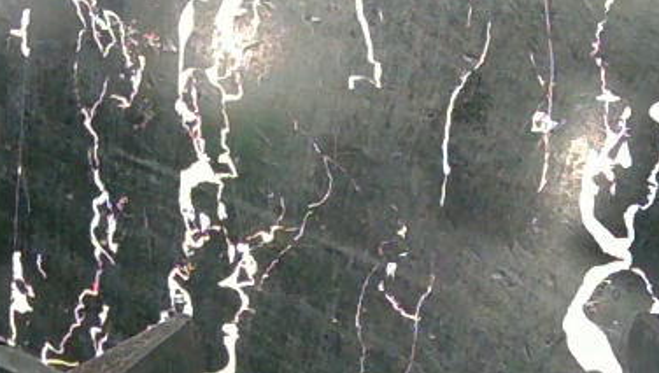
Point x=521, y=214 appears at a camera distance of 21.0 cm.
From where the picture was taken, point x=402, y=88 is about 21.8 cm away.
Measured from the camera, point x=249, y=256 is 25.9 cm away.
